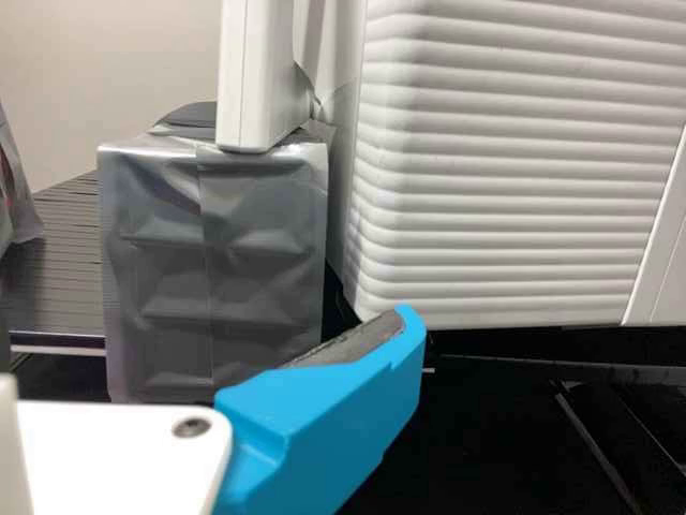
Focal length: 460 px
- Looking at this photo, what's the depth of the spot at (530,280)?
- 0.223 m
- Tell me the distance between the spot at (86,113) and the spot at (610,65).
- 0.938 m
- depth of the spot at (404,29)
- 0.169 m
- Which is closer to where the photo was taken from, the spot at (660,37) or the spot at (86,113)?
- the spot at (660,37)
